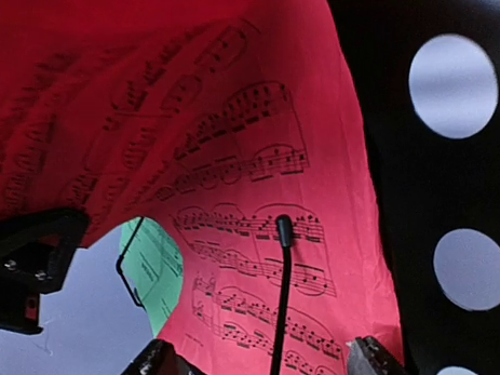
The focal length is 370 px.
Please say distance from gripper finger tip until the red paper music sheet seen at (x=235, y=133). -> ~8.4 cm
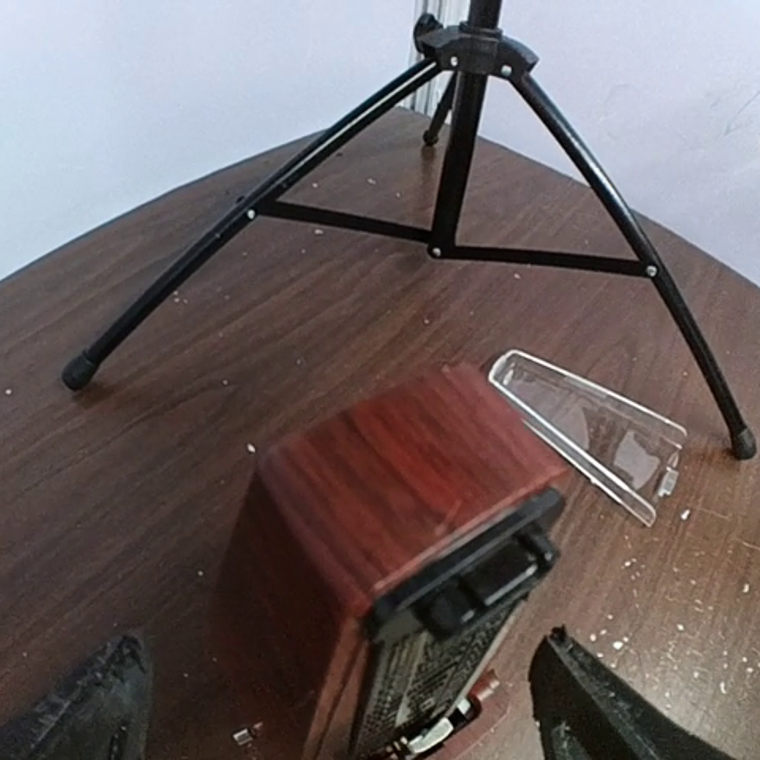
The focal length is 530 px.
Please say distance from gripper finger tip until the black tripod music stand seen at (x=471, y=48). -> ~30.5 cm
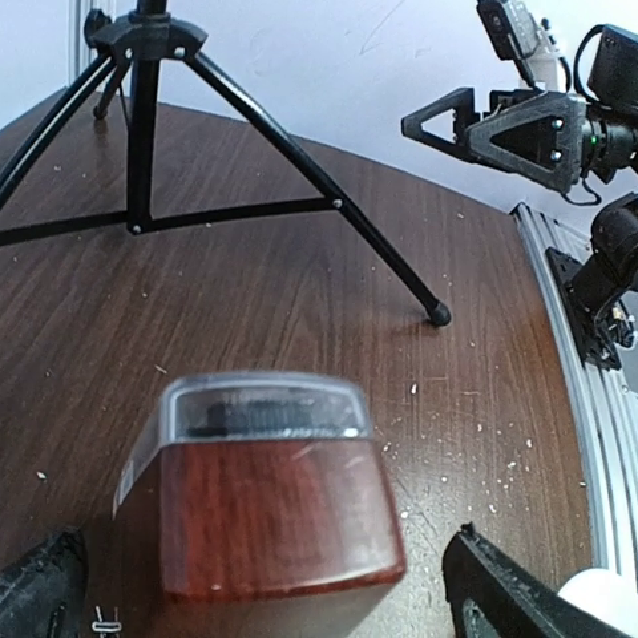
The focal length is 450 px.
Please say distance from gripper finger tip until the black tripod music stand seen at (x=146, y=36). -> ~26.2 cm
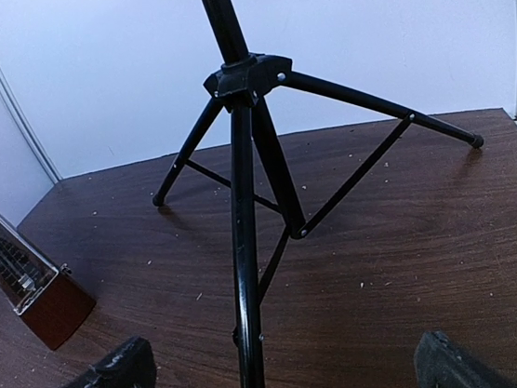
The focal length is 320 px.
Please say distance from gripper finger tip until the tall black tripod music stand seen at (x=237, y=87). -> ~15.5 cm
